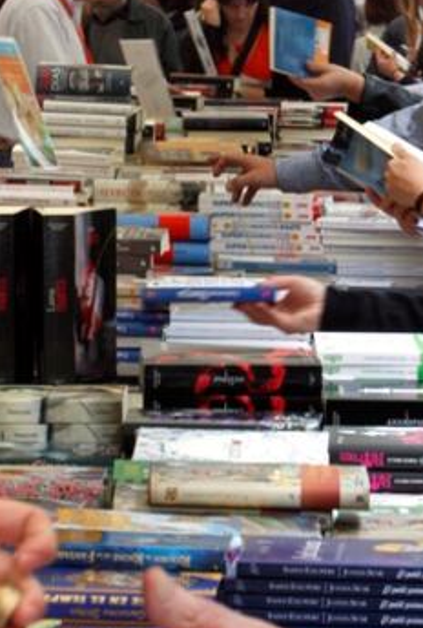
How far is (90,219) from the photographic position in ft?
9.69

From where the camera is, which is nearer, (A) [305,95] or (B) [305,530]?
(B) [305,530]

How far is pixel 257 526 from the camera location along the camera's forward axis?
2.06 metres

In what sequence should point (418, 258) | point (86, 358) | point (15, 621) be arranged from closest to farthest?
point (15, 621), point (86, 358), point (418, 258)

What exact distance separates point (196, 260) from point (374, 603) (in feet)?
6.82

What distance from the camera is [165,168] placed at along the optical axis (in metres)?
5.05

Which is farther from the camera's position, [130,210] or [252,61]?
[252,61]

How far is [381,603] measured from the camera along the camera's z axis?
1721 millimetres

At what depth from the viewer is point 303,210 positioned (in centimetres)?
400

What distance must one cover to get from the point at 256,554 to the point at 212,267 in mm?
1986

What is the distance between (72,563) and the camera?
6.30 ft

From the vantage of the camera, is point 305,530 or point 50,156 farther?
point 50,156

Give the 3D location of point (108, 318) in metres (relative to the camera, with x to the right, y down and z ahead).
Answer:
(-0.16, 0.01, 2.99)

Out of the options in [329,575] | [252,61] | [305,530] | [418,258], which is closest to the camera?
[329,575]

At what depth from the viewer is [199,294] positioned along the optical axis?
2.94 meters

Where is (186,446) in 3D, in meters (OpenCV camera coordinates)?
(-0.03, 0.16, 2.33)

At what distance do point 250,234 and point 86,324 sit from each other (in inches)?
39.8

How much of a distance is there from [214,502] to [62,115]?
3400 millimetres

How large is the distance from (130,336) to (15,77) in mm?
1671

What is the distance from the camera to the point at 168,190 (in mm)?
4452

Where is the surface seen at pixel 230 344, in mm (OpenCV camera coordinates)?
(28, 44, 2762)

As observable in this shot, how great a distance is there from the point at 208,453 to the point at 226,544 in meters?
0.37

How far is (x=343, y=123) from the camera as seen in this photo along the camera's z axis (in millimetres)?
3548
